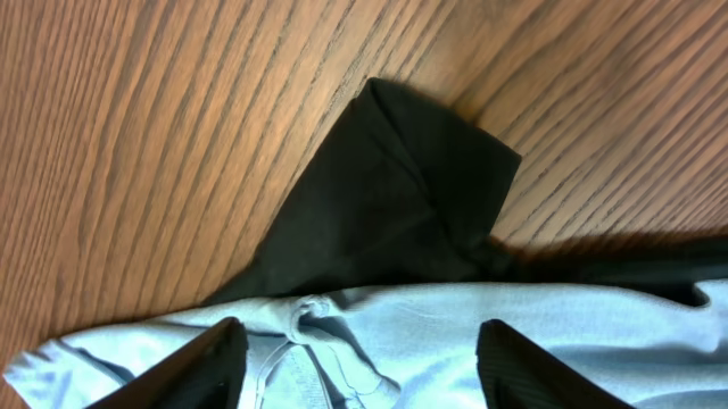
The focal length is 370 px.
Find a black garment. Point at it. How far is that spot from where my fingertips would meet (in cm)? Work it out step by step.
Where the fingertips would meet: pixel (360, 338), depth ~ 9.5 cm
Black garment: pixel (385, 219), depth ~ 16.4 cm
Ahead = object depth - fingertip depth = 16.4 - 9.5 = 6.9 cm
Right of the fingertips ~ 1.1 cm
Down from the fingertips ~ -2.7 cm
Straight-line distance = sqrt(ahead**2 + right**2 + down**2) = sqrt(6.9**2 + 1.1**2 + (-2.7)**2) = 7.5 cm
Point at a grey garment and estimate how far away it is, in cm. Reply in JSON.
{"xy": [367, 347], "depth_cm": 17.9}
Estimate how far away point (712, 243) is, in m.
0.143
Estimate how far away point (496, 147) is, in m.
0.146
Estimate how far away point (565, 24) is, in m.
0.130
